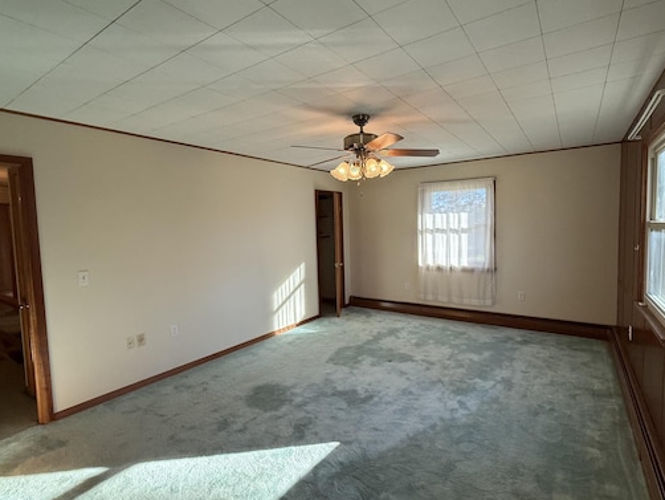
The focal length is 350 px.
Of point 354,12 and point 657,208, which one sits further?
point 657,208

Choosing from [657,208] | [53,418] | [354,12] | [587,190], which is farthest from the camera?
[587,190]

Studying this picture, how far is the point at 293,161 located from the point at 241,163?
712 millimetres

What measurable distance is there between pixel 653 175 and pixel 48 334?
4.78 meters

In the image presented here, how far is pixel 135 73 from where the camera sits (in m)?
2.11

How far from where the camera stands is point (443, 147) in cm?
410

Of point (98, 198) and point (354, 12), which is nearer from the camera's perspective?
point (354, 12)

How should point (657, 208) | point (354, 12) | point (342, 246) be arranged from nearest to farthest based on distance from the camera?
point (354, 12), point (657, 208), point (342, 246)

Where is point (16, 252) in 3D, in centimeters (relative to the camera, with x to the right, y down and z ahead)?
(-248, 2, 297)

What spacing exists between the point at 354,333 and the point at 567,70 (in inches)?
147

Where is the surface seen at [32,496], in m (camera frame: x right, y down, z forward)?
(-1.67, 1.38, 2.12)

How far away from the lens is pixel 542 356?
12.0 ft

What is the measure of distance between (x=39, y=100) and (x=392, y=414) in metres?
3.34

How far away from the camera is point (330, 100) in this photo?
249 centimetres

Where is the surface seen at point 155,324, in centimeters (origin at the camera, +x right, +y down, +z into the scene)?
(-171, 72, 359)

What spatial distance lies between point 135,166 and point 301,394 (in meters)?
2.58

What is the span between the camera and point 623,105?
2645 mm

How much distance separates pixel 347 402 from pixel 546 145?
368 centimetres

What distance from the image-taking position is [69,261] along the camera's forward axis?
9.93 ft

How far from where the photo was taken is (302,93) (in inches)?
93.4

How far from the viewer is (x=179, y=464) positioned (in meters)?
2.30

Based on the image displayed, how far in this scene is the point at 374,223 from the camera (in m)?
6.09

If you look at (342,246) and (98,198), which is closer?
(98,198)
